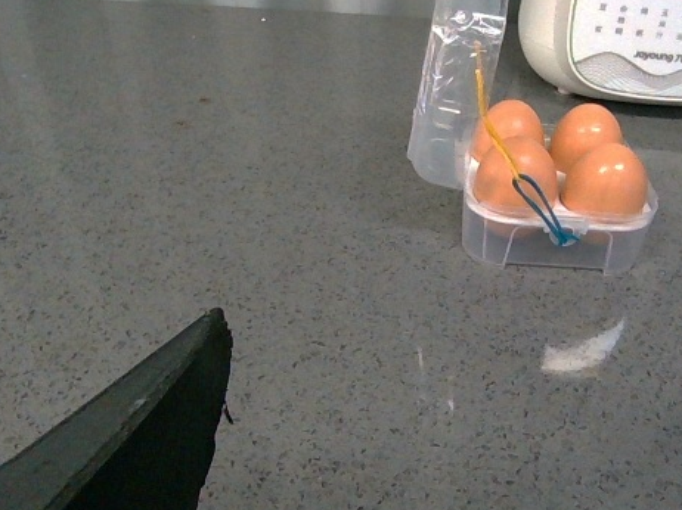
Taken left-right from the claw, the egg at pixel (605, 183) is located 8.4 cm right.
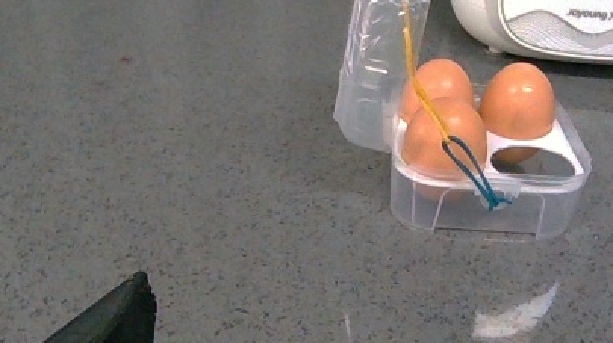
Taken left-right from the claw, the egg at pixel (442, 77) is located 4.4 cm right.
